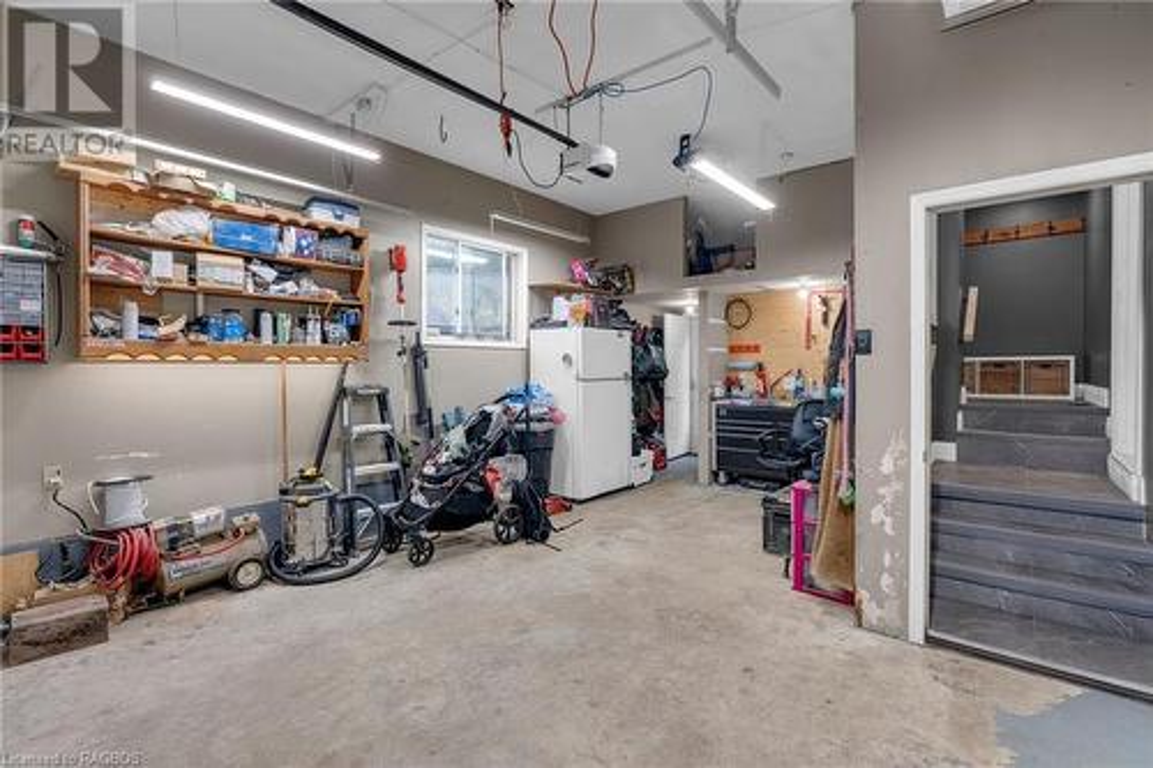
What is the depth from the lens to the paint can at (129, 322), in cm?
331.1
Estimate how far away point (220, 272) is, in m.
3.627
